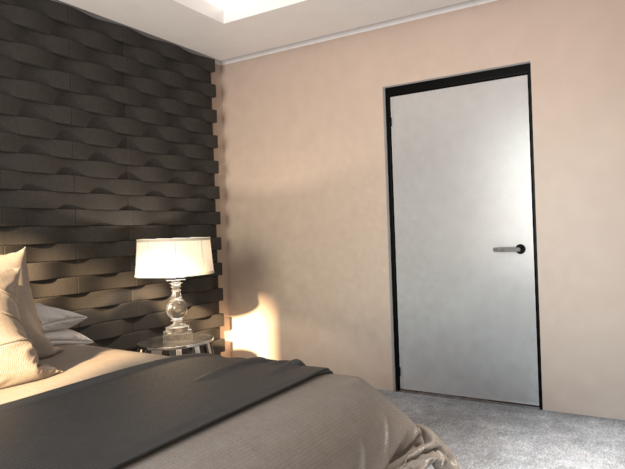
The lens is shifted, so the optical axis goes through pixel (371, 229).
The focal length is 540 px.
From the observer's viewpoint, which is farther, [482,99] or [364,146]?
[364,146]

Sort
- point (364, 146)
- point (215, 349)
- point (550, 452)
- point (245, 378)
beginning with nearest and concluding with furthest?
1. point (245, 378)
2. point (550, 452)
3. point (364, 146)
4. point (215, 349)

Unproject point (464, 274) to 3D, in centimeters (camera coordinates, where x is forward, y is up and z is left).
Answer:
(349, -29, -61)

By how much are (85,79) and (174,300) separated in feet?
4.75

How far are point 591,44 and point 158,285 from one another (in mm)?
3127

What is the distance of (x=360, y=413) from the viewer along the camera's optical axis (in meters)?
1.79

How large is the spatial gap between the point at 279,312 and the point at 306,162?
1.17m

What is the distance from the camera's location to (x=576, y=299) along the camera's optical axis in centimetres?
312

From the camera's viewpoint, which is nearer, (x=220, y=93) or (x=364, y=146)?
(x=364, y=146)

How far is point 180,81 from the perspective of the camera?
3.91 meters

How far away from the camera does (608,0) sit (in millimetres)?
3012

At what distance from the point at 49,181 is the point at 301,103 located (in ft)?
5.78

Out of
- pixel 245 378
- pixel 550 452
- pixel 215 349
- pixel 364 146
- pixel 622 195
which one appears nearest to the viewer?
pixel 245 378

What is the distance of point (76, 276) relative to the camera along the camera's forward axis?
319 centimetres

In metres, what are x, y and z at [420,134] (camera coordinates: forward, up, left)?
(3.63, 0.64, -0.33)

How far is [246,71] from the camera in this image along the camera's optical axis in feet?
14.0

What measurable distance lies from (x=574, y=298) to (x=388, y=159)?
1512 millimetres

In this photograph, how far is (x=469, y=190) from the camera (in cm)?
347

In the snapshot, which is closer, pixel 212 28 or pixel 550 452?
pixel 550 452

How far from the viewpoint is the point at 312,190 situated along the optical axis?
3.99m

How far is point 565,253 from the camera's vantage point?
314 centimetres

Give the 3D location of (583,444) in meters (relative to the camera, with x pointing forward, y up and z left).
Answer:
(2.70, -1.08, -1.07)

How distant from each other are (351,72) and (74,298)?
2309 millimetres
